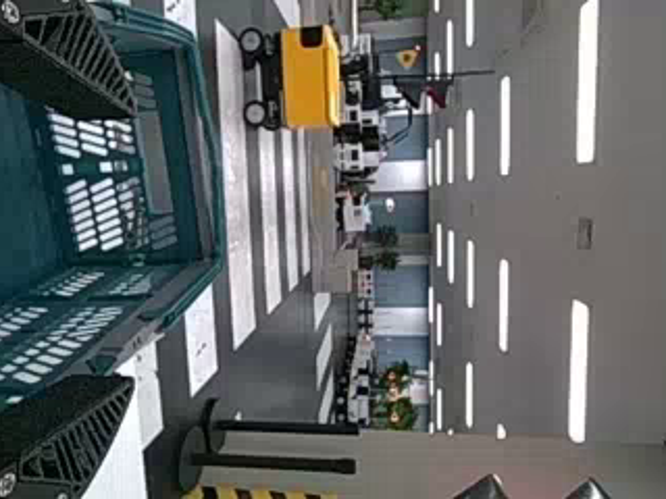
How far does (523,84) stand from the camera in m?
5.268

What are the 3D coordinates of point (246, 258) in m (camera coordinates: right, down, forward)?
(-0.670, 0.072, 3.439)

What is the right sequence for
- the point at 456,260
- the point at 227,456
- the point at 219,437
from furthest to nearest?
the point at 456,260 > the point at 219,437 > the point at 227,456

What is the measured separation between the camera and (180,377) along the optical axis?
7.496 ft

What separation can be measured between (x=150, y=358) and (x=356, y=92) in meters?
7.566

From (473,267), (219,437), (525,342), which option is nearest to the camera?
(219,437)

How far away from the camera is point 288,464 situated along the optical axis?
2.260m

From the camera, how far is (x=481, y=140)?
740.5 cm

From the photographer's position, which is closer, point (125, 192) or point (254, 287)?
point (125, 192)

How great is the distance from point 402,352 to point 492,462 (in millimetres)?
11492

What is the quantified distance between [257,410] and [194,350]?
145.2 cm

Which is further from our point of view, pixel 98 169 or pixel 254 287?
pixel 254 287

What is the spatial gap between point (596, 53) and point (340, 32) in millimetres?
5755

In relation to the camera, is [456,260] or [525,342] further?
[456,260]

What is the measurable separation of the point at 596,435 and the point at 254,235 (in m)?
3.119

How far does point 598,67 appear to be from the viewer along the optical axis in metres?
3.533

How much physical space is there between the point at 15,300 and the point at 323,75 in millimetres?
3320

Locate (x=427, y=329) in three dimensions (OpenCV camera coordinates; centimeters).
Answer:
(280.6, 241.1, 1377.3)

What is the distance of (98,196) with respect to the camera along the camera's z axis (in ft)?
1.274

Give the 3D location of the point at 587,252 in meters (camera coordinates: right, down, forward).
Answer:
(2.046, 0.025, 3.759)

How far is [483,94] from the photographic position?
7235mm

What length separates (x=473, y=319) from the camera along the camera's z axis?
819.5 centimetres

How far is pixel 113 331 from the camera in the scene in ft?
0.909
